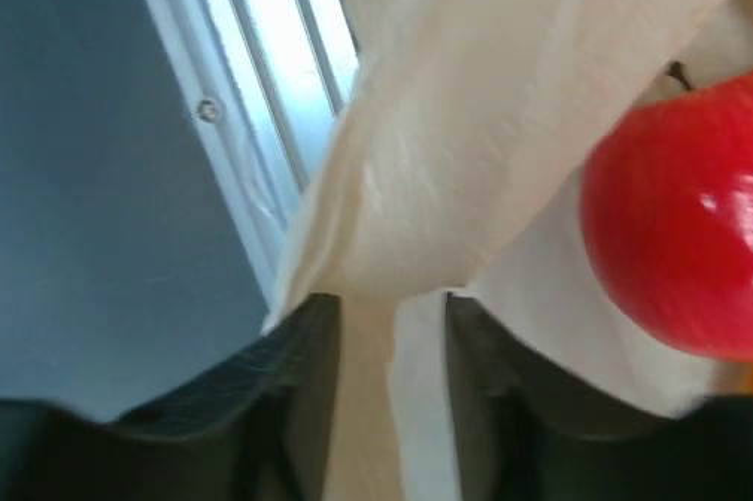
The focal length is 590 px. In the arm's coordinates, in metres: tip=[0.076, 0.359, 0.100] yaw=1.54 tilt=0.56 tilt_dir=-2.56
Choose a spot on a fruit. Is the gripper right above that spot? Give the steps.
Fruit: at (714, 227)
Spot straight below the gripper: (391, 273)
Gap right in the image ≈ 0.076 m
Gap up in the image ≈ 0.020 m
Image right, in the arm's axes = (cos(yaw), sin(yaw)) = (cos(1.54), sin(1.54)) = (0.031, 1.000)
Image up, in the arm's axes = (-sin(yaw), cos(yaw)) = (-1.000, 0.031)
Move = gap right · image right + gap up · image up = 0.076 · (0.031, 1.000) + 0.020 · (-1.000, 0.031) = (-0.018, 0.077) m
Target = tip + move = (0.076, 0.359) + (-0.018, 0.077) = (0.058, 0.436) m
Distance to move = √((-0.018)² + 0.077²) = 0.079 m
Lined up (within 0.02 m)? 0.079 ≥ 0.02, so no
